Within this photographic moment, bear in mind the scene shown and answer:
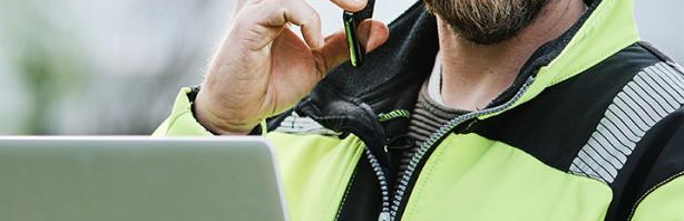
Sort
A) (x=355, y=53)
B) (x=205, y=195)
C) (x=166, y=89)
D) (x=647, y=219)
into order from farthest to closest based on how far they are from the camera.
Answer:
(x=166, y=89)
(x=355, y=53)
(x=647, y=219)
(x=205, y=195)

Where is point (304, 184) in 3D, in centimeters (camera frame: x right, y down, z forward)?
(-4, 8, 151)

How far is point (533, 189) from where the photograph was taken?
1225 mm

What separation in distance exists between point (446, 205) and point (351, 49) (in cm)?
22

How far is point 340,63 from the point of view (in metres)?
1.54

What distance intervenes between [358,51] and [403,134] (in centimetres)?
11

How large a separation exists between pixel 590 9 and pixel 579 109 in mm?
102

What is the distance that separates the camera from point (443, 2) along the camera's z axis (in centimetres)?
140

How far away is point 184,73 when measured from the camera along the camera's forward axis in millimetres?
11235

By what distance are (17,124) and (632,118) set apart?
1048 cm

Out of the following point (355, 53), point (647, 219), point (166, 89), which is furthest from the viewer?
point (166, 89)

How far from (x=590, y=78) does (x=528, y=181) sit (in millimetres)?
119

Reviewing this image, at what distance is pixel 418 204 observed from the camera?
1296 millimetres

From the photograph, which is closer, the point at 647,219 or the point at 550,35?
the point at 647,219

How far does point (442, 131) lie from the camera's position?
1315mm

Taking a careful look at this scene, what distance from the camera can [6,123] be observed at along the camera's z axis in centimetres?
1132

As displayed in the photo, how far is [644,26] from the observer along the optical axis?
39.6 ft

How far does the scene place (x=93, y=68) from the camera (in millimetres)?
11484

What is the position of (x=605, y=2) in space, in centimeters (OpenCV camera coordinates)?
(24, -10, 132)

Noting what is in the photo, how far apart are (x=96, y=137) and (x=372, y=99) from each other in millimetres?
619

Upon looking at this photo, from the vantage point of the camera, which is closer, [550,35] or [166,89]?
[550,35]

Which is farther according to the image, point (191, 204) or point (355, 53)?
point (355, 53)

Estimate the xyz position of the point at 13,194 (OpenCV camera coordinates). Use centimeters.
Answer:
(-22, 6, 97)
